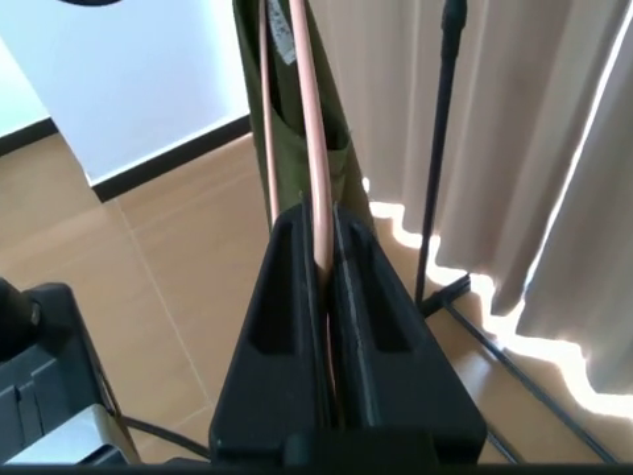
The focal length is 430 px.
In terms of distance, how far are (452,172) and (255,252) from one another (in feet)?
2.226

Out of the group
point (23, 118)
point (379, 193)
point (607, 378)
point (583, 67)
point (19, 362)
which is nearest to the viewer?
point (19, 362)

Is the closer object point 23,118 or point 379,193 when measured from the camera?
point 379,193

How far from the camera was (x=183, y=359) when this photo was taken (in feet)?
3.900

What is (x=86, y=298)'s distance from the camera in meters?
1.399

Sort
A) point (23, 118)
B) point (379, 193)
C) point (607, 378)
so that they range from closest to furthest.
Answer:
1. point (607, 378)
2. point (379, 193)
3. point (23, 118)

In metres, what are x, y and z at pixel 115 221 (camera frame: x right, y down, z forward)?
(-0.795, -0.065, 1.637)

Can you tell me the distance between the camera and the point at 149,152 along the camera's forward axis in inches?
69.65

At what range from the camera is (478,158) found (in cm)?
92.4

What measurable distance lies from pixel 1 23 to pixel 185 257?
91.9 centimetres

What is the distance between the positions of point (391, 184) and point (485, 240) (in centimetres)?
33.7

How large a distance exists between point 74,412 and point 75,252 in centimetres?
132.6

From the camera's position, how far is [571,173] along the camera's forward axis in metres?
0.783

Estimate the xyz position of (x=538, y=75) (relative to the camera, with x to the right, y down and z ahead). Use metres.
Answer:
(0.351, -0.256, 0.695)

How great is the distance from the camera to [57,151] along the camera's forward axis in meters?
2.057

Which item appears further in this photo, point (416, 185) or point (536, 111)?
point (416, 185)

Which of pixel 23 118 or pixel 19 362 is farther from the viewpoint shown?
pixel 23 118

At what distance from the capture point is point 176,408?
3.599 feet

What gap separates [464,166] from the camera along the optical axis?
98.5 cm

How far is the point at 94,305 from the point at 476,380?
1.178 m

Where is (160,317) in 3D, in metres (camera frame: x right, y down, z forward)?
(-0.486, 0.249, 1.297)

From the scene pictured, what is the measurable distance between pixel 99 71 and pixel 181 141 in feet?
1.425

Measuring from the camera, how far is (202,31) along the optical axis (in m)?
1.588
